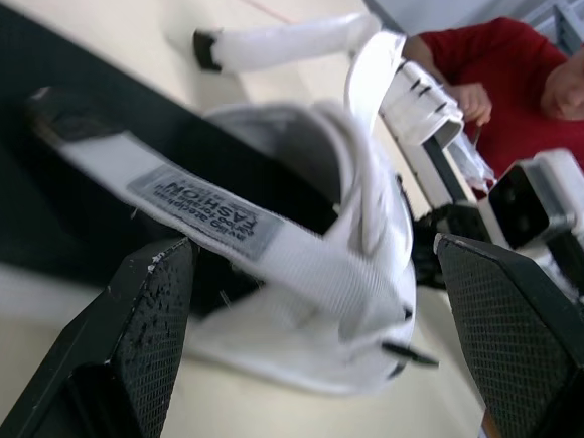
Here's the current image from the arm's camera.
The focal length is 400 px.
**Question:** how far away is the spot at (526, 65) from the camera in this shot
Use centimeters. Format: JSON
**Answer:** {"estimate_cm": 91.7}

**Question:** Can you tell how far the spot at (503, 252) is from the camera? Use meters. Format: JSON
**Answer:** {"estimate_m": 0.081}

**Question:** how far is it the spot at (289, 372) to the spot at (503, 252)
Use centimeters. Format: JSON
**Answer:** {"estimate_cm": 10.9}

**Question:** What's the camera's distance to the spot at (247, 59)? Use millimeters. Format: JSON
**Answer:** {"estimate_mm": 226}

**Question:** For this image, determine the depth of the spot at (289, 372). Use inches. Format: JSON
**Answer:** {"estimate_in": 6.4}

